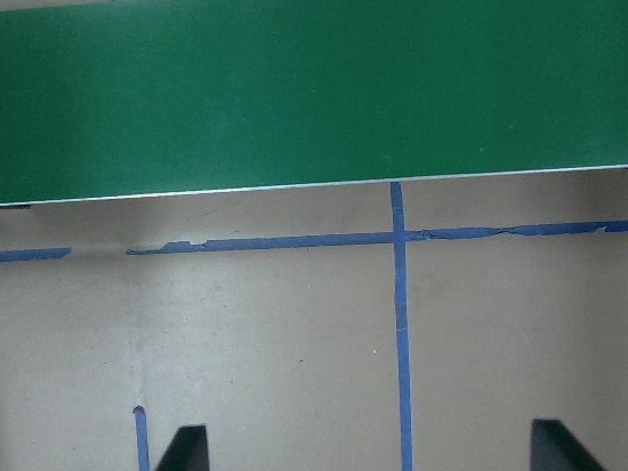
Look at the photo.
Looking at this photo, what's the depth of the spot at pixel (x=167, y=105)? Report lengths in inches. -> about 16 in
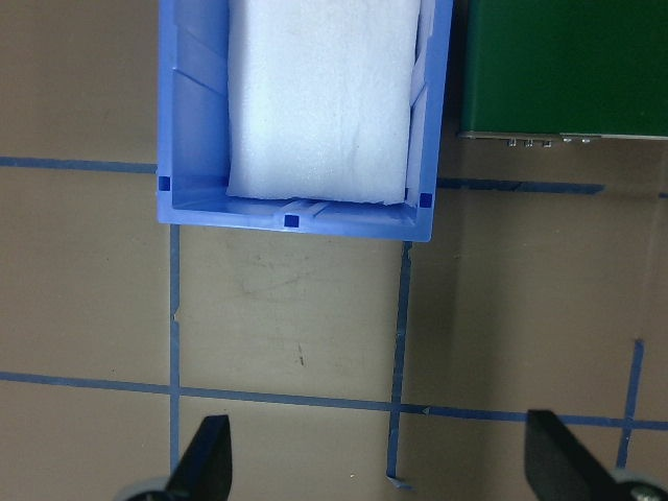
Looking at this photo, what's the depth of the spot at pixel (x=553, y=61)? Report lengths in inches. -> about 15 in
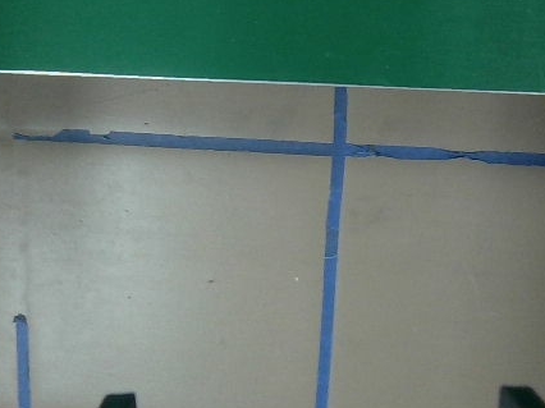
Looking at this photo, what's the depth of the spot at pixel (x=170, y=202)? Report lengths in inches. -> about 18 in
